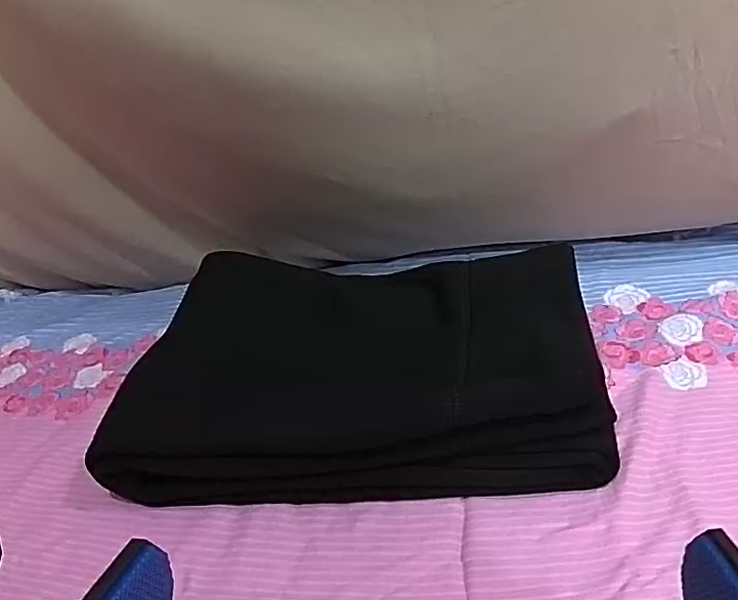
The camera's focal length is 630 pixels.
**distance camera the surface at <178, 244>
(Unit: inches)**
Roughly 23.1 inches

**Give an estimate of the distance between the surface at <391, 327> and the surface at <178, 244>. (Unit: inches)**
Roughly 11.2 inches

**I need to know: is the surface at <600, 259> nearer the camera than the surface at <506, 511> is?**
Nope

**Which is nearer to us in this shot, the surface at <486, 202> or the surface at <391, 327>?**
The surface at <391, 327>

